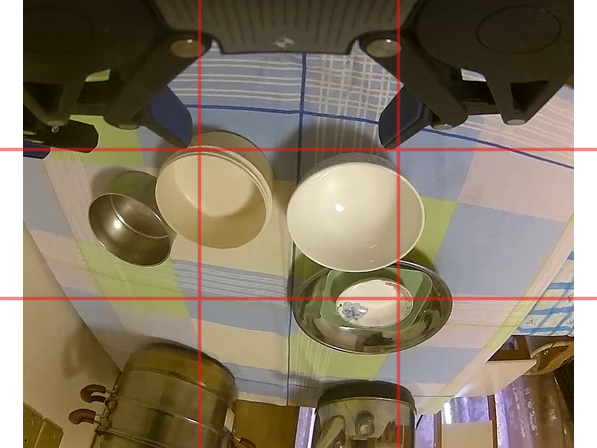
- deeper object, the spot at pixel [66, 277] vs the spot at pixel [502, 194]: spot at pixel [66, 277]
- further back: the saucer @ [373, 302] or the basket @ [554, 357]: basket
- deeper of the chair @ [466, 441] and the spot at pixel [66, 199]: chair @ [466, 441]
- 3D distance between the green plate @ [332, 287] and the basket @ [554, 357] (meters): 1.92
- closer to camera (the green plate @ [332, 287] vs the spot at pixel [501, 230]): spot at pixel [501, 230]
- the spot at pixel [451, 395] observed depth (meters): 0.65
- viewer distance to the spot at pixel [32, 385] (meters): 0.44
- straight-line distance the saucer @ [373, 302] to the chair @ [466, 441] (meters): 1.46
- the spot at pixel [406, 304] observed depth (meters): 0.43
